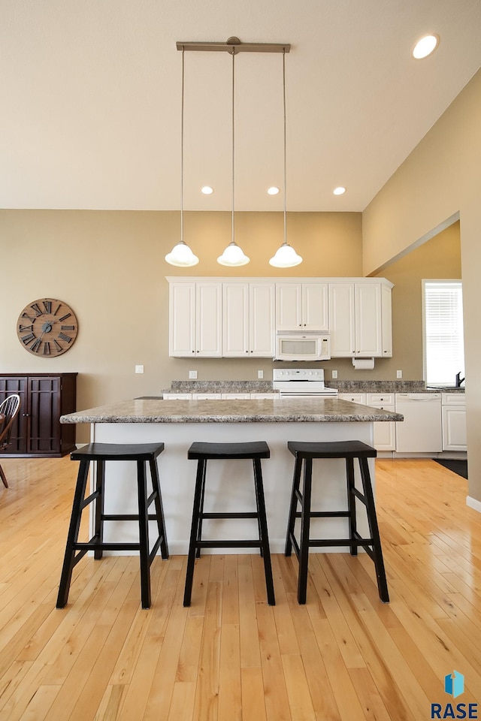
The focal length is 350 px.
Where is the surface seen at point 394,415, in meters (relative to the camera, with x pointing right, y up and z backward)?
(0.84, -0.30, -1.91)

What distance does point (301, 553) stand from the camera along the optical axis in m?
1.67

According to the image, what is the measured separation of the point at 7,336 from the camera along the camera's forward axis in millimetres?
4840

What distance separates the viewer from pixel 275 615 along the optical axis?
5.18 ft

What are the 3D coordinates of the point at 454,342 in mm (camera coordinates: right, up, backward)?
(2979, 246, -4887)

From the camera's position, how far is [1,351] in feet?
15.9

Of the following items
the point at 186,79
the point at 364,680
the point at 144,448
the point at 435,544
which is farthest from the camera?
the point at 186,79

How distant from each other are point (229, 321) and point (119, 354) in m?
1.63

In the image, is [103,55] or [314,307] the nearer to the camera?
[103,55]

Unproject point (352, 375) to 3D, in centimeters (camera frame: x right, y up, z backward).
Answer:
(154, -20, -484)

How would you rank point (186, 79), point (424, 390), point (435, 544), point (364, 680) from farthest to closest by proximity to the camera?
point (424, 390), point (186, 79), point (435, 544), point (364, 680)

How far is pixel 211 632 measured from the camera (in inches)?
58.3

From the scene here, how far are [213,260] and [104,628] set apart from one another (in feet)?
14.0

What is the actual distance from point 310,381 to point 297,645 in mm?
3528

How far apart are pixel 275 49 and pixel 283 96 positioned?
0.34m

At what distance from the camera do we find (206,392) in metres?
4.55

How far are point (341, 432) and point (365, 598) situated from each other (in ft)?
2.74

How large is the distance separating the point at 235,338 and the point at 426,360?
2.66 metres

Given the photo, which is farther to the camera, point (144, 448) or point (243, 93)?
point (243, 93)

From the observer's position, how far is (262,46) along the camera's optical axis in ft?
7.84

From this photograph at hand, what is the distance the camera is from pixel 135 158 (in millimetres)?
3682

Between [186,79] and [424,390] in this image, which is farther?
[424,390]

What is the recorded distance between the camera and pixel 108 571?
6.42 feet
